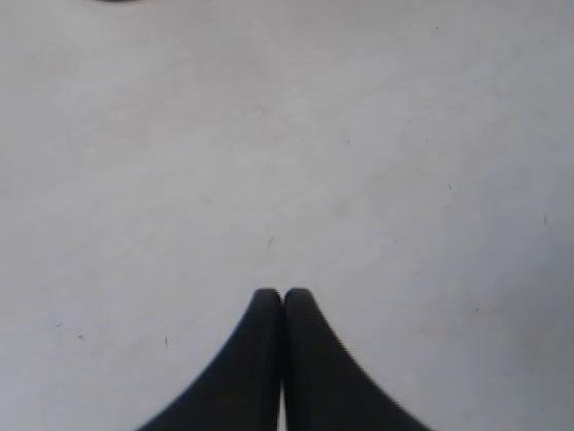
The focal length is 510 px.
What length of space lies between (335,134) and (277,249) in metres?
0.091

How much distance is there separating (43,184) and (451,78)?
0.288 metres

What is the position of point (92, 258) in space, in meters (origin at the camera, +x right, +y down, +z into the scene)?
(-0.118, 0.026, 0.313)

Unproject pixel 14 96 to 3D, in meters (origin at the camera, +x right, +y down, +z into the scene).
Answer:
(-0.187, -0.082, 0.347)

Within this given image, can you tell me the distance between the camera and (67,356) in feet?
0.963

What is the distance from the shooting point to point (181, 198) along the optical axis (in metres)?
0.327

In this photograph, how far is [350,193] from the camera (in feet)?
1.093

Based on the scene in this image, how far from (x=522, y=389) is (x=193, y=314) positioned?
0.192m

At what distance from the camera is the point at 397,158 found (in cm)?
34.3

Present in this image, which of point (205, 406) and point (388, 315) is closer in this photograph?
point (205, 406)

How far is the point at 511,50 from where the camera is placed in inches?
14.82

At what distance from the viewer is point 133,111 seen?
0.347 metres

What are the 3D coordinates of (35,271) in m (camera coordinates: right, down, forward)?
(-0.151, 0.033, 0.309)

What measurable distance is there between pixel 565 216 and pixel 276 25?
0.237 meters

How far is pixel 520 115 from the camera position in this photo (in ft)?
1.174

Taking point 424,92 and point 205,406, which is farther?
point 424,92

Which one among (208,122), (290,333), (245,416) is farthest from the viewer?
(208,122)

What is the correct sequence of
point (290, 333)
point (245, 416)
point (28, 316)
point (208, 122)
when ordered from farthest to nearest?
point (208, 122), point (28, 316), point (290, 333), point (245, 416)

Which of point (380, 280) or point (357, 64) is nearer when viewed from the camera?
point (380, 280)

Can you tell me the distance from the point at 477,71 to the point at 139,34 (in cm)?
24.7

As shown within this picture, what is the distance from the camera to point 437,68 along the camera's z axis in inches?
14.51

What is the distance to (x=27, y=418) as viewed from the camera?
0.283 meters

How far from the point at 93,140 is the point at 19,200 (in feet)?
0.194
